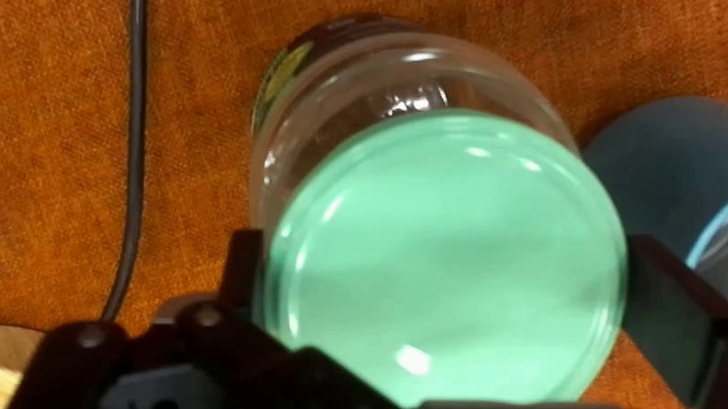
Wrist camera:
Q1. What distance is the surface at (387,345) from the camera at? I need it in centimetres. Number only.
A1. 15.5

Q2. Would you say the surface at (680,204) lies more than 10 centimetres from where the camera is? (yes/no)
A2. yes

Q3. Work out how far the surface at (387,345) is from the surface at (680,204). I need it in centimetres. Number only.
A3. 11.2

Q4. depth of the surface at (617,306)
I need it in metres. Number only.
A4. 0.159

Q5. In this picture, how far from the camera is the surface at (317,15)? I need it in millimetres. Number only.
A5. 246

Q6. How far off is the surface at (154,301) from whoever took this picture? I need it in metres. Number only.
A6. 0.276

